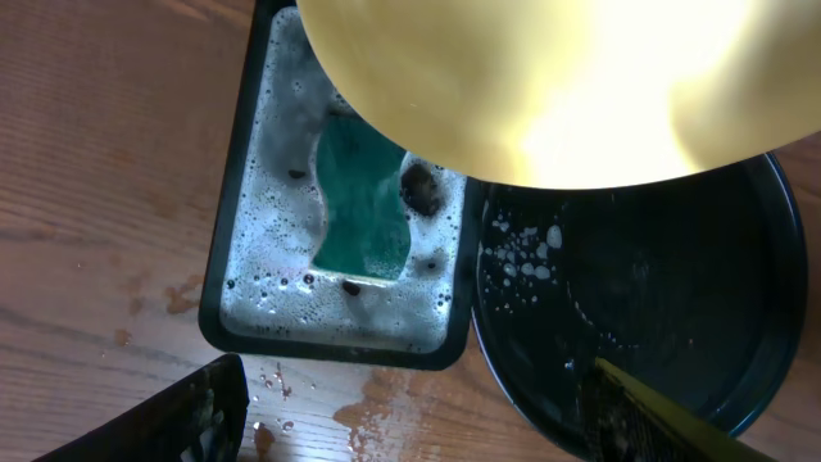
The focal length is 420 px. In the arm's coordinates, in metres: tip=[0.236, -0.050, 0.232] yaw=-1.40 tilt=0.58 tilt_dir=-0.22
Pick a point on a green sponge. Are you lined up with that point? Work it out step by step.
Green sponge: at (362, 199)
Spot straight below the gripper: (337, 297)
Offset right in the image ~ 0.015 m
Offset up in the image ~ 0.075 m
Image right, in the arm's axes = (cos(yaw), sin(yaw)) = (cos(-1.40), sin(-1.40)) = (0.170, -0.985)
Image up, in the arm's axes = (-sin(yaw), cos(yaw)) = (0.985, 0.170)
Move = offset right * image right + offset up * image up = 0.015 * (0.170, -0.985) + 0.075 * (0.985, 0.170) = (0.076, -0.002) m
Target = tip + move = (0.236, -0.050) + (0.076, -0.002) = (0.312, -0.052) m
Length of the move = sqrt(0.076**2 + (-0.002)**2) = 0.076 m
Lined up (within 0.02 m)? 0.076 >= 0.02, so no
